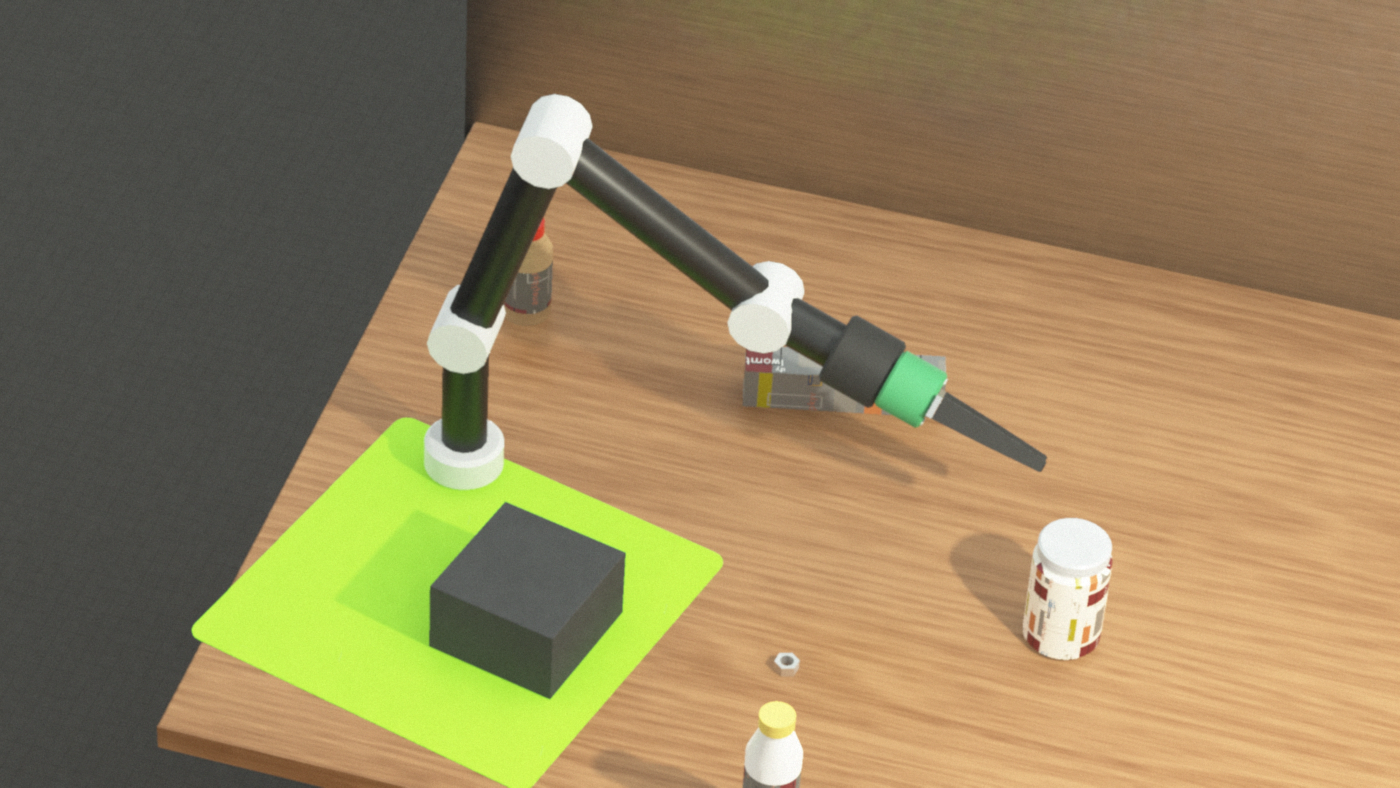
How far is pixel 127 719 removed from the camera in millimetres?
4669

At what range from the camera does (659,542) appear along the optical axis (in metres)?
3.846

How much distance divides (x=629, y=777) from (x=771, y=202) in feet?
2.605

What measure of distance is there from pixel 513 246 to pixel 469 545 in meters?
0.265

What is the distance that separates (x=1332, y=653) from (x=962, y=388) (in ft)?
1.510

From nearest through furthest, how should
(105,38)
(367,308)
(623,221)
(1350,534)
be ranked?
(623,221) < (1350,534) < (367,308) < (105,38)

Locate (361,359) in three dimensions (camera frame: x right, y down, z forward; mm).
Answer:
(-319, -32, 4012)

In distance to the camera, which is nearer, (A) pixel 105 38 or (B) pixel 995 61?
(B) pixel 995 61

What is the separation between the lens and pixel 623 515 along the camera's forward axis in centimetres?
387.0

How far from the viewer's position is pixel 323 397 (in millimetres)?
5078

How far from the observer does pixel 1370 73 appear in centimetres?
395.7

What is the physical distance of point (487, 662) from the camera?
12.151ft

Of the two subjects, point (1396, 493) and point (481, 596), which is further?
point (1396, 493)

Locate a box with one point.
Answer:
(527, 599)

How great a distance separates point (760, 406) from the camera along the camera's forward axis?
3.989 m

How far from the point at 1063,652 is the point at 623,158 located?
795 millimetres

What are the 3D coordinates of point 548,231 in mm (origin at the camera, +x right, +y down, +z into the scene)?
(-148, -159, 4167)

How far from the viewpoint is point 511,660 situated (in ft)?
12.092

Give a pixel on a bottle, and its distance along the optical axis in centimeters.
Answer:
(774, 750), 349.5 centimeters
